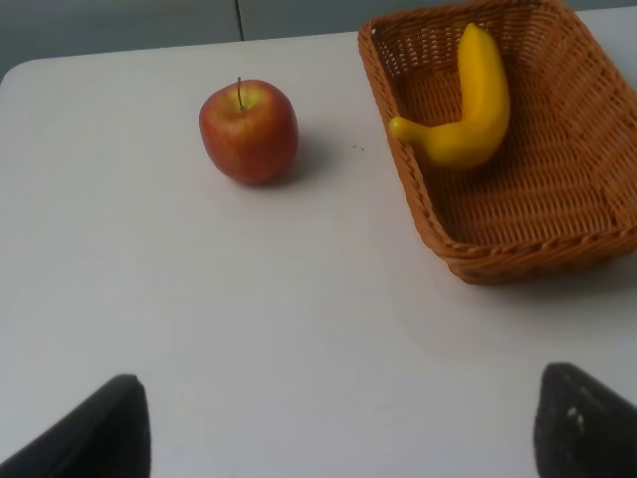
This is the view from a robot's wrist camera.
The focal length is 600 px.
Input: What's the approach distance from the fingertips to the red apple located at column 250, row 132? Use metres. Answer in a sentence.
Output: The remaining forward travel before the fingers are even with the red apple located at column 250, row 132 is 0.357 m.
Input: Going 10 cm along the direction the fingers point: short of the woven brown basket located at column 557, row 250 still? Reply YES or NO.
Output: YES.
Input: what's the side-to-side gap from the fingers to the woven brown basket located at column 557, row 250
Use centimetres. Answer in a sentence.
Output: The arm's lateral step to align the jaws with the woven brown basket located at column 557, row 250 is 14.3 cm right.
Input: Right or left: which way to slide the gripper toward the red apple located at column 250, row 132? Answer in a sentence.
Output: In this image, the red apple located at column 250, row 132 sits on the gripper's left.
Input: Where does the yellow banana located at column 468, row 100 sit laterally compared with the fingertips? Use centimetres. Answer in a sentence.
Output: For the fingers to line up with the yellow banana located at column 468, row 100, the hand should shift 11.7 cm right.
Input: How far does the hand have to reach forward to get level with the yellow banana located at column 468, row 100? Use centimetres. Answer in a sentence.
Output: The fingertips would draw even with the yellow banana located at column 468, row 100 after a forward move of 40.2 cm.
